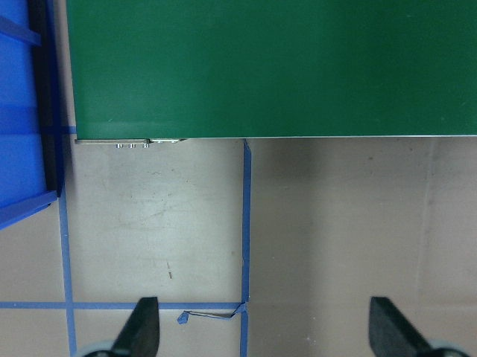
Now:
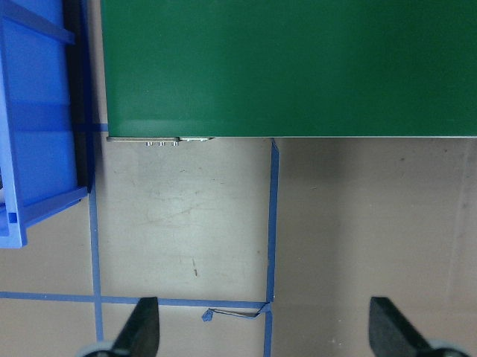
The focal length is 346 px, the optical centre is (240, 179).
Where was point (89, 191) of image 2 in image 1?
[58, 195]
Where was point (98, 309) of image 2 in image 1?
[69, 315]
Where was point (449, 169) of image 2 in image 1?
[415, 167]
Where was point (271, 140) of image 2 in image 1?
[243, 140]
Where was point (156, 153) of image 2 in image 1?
[127, 155]
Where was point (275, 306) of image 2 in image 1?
[250, 305]
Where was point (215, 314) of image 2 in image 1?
[190, 316]
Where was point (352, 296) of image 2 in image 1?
[326, 293]
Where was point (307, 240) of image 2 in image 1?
[281, 239]
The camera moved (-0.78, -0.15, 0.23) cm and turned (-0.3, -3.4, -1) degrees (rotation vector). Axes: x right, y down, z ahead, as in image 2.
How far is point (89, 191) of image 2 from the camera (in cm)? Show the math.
Same point in image 1: (58, 195)
Lens distortion: small
With the camera's turn undone = (58, 195) rotated by (0.3, 3.4, 1) degrees = (83, 190)
Disparity in x = 83 - 89 = -6 px, too small to triangulate
Depth by eye ≈ 46.0 cm
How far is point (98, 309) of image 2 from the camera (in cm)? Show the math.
Same point in image 1: (69, 315)
Lens distortion: small
With the camera's turn undone = (69, 315) rotated by (0.3, 3.4, 1) degrees = (92, 307)
Disparity in x = 92 - 98 = -6 px, too small to triangulate
Depth by eye ≈ 48.9 cm
